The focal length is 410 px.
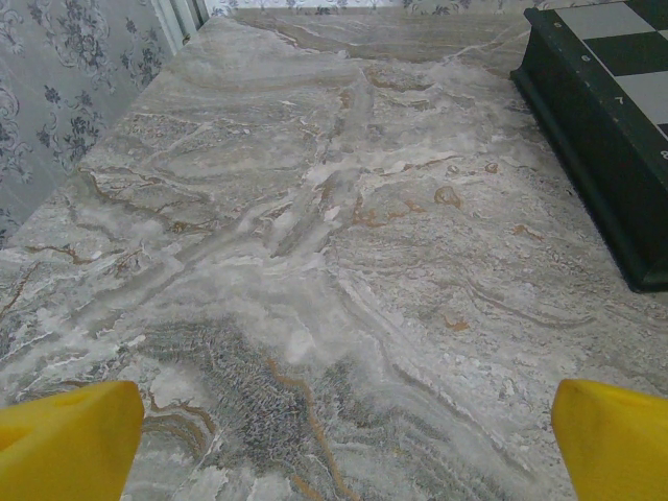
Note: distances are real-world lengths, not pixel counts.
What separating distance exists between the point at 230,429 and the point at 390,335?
0.072 metres

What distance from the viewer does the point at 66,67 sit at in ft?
1.040

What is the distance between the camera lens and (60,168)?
0.318m

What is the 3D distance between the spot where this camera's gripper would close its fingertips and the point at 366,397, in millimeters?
65

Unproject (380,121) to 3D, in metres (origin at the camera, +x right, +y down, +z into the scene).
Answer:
(0.027, -0.083, 0.263)

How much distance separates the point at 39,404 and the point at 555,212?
212mm

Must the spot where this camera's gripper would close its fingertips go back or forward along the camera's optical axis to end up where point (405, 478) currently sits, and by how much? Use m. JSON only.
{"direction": "forward", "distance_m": 0.043}

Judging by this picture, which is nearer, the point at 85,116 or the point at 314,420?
the point at 314,420

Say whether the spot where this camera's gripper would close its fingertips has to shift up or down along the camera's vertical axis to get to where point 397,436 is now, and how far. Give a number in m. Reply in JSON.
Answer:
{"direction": "down", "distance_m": 0.031}

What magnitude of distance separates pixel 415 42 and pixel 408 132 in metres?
0.119

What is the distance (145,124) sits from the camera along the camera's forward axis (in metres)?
0.288

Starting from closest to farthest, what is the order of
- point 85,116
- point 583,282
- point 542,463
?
point 542,463 < point 583,282 < point 85,116

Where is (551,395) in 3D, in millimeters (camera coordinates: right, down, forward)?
(78, 52, 148)

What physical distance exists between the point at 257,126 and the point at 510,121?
0.161 m

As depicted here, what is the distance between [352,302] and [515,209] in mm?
97

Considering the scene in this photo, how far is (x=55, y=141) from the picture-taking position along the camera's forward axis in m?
0.314

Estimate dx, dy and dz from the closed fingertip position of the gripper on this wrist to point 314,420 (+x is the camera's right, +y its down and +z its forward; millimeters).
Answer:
(-10, 27, 58)

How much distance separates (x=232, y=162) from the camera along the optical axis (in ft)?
0.822

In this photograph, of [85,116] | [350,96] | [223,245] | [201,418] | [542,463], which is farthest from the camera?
[85,116]

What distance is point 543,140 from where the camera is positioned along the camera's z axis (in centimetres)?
23.6

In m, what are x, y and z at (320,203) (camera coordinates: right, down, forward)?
(-0.010, -0.026, 0.221)

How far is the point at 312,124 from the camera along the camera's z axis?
0.267 meters

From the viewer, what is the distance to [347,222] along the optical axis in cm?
21.1

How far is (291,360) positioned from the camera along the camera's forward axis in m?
0.166

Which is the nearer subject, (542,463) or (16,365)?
(542,463)

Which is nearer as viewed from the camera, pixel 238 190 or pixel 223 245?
pixel 223 245

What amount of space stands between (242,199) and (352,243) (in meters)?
0.071
